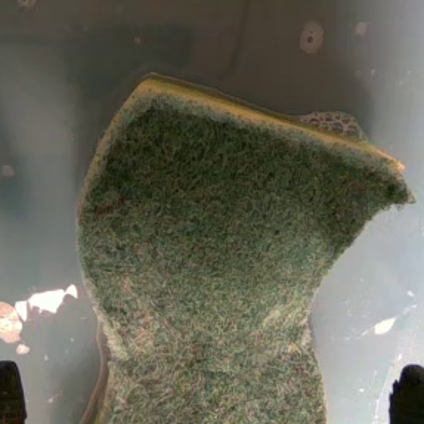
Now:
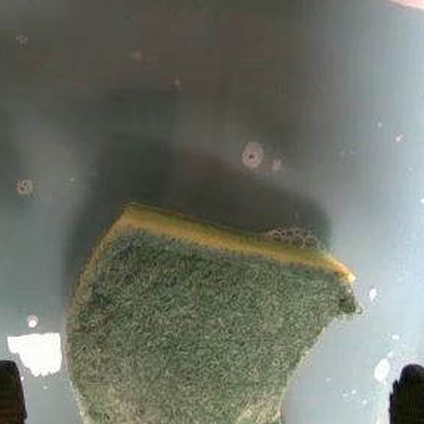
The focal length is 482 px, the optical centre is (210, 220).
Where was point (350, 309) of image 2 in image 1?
[401, 198]
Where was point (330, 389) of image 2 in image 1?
[363, 299]
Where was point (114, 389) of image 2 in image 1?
[131, 280]
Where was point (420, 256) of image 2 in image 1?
out of view
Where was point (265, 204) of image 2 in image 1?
[304, 84]
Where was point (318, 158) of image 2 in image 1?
[368, 31]
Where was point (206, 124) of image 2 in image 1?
out of view
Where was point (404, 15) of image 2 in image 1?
out of view
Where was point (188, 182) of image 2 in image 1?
[217, 53]
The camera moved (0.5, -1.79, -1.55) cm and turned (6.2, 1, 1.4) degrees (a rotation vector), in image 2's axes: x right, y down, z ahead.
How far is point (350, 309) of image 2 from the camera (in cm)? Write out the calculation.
Match in image 1: (401, 198)
Lens distortion: small
Without the rotation = (401, 198) rotated by (-6.2, -1, -1.4) degrees = (391, 246)
Disparity in y = 246 - 309 = -63 px
Pixels from centre = 246 - 220 = 26 px
Depth = (focal length * move down - pixels from centre * move ahead) / disparity = (482 * (-1.79) - 26 * (-1.55)) / (-63) = (-862.78 - (-40.3)) / (-63) = -822.48 / (-63) = 13.1 cm
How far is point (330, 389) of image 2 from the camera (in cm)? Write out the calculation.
Match in image 1: (363, 299)
Lens distortion: small
Without the rotation = (363, 299) rotated by (-6.2, -1, -1.4) degrees = (360, 349)
Disparity in y = 349 - 389 = -40 px
Pixels from centre = 349 - 220 = 129 px
Depth = (focal length * move down - pixels from centre * move ahead) / disparity = (482 * (-1.79) - 129 * (-1.55)) / (-40) = (-862.78 - (-199.95)) / (-40) = -662.83 / (-40) = 16.6 cm
